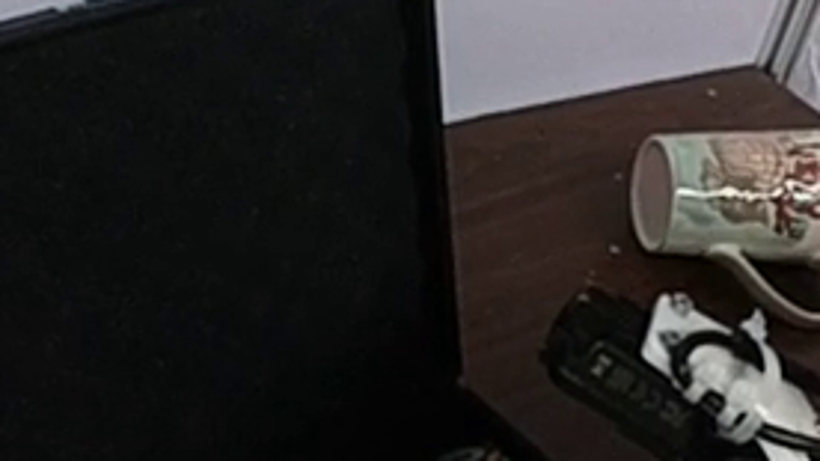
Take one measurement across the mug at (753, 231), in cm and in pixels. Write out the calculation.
Actual size ≈ 10.3 cm
Opposite edges: (753, 132), (753, 295)
Apparent size = 295 - 132 = 163 px
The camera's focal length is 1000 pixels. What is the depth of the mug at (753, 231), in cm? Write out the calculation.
Distance = focal length × actual size / apparent size = 1000 × 10.3 / 163 = 63.2 cm
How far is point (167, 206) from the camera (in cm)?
34.3
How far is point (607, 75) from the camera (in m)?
0.81
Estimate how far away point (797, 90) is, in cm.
95.3
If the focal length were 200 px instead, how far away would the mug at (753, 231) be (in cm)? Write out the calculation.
Distance = focal length × actual size / apparent size = 200 × 10.3 / 163 = 12.6 cm
